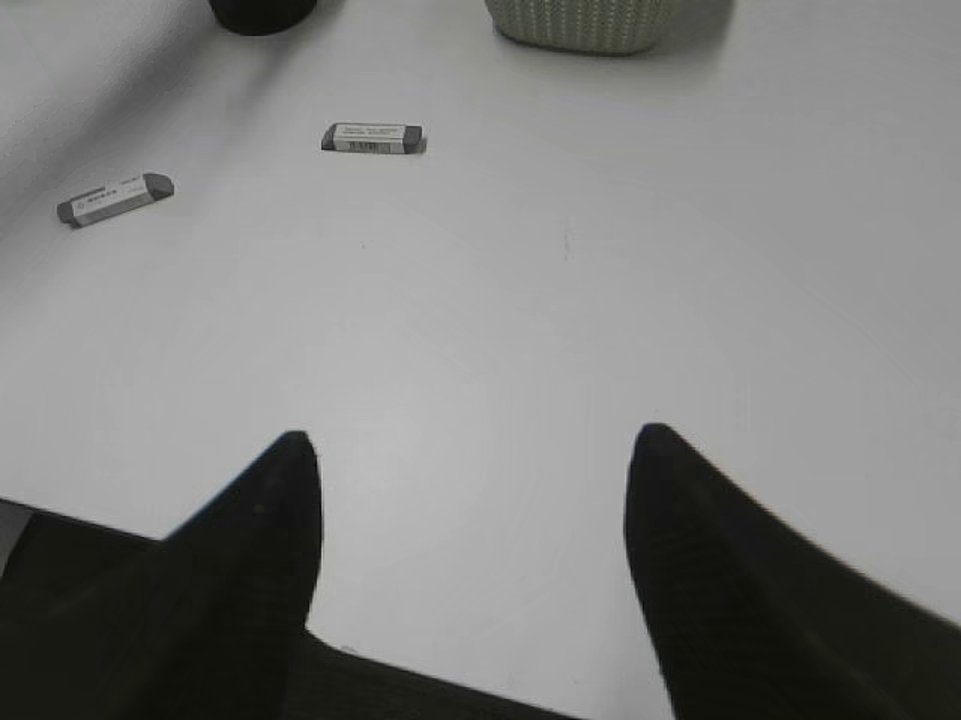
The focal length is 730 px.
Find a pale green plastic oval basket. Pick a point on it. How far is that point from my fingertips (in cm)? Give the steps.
Where the fingertips would meet: pixel (476, 486), depth ≈ 12.1 cm
Pale green plastic oval basket: pixel (581, 26), depth ≈ 47.1 cm
Ahead = object depth - fingertip depth = 47.1 - 12.1 = 35.0 cm
Right of the fingertips ≈ 6.4 cm
Down from the fingertips ≈ -22.0 cm
Total distance = sqrt(ahead^2 + right^2 + down^2) = sqrt(35.0^2 + 6.4^2 + (-22.0)^2) = 41.8 cm
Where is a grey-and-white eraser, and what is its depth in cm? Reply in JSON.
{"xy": [108, 201], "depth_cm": 43.9}
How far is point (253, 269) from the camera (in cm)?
42.1
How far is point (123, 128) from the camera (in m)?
0.49
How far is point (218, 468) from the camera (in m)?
0.36
